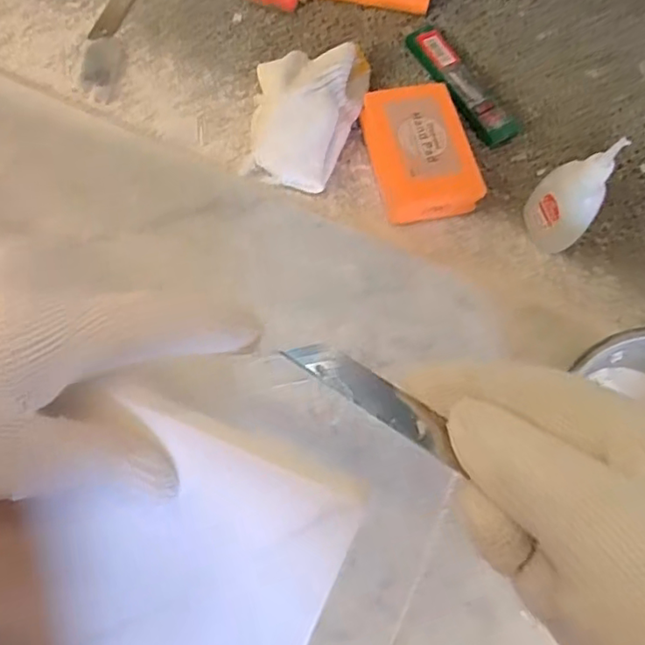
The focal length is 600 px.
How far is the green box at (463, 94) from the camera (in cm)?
45.5
